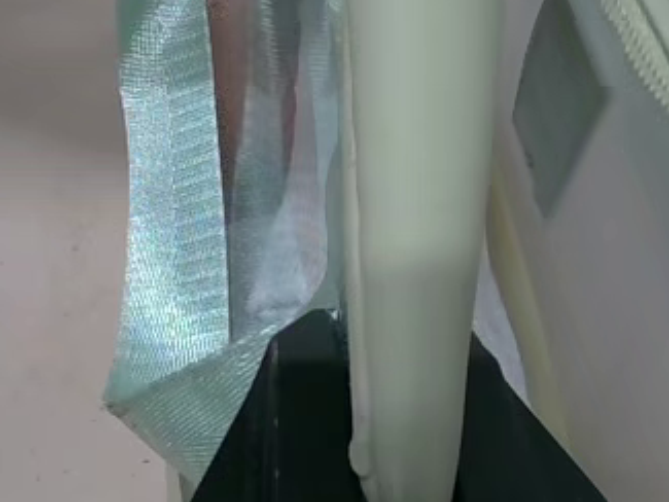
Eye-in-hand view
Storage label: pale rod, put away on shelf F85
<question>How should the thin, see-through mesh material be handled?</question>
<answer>Gently, without snagging or tearing it</answer>
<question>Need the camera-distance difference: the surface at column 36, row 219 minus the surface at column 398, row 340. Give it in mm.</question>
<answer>164 millimeters</answer>
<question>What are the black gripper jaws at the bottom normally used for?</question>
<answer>Grasping and holding objects</answer>
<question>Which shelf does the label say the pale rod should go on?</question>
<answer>Shelf F85</answer>
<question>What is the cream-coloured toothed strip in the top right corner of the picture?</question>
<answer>It looks like part of a zipper.</answer>
